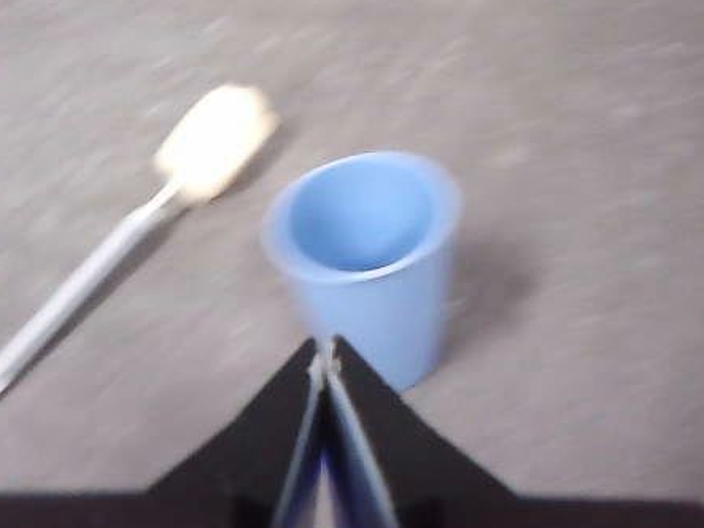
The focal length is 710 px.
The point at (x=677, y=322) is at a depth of 15 inches.
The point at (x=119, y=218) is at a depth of 21 inches.
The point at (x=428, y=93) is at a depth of 22 inches.
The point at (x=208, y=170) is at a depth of 20 inches.
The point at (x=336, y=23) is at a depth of 26 inches.
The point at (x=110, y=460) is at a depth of 15 inches.
